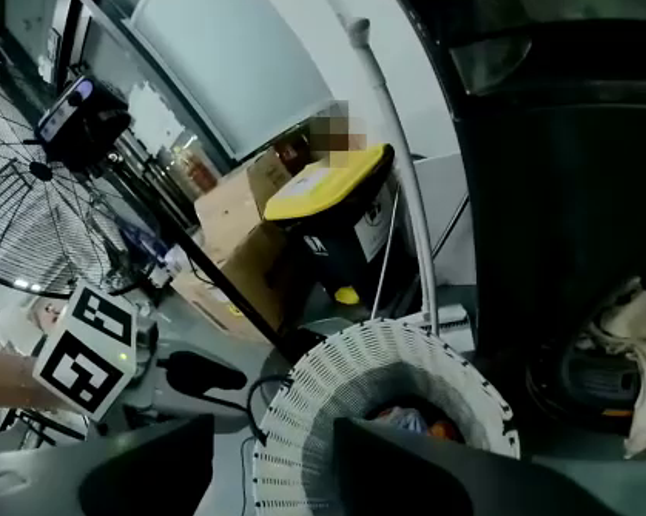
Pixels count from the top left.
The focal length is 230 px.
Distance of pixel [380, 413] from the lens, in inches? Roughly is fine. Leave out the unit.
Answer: 21
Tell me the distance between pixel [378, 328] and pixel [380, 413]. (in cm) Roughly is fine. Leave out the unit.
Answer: 28
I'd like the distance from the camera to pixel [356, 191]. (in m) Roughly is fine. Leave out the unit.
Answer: 0.69
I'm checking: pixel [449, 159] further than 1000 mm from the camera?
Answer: No.
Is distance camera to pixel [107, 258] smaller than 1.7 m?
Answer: No.
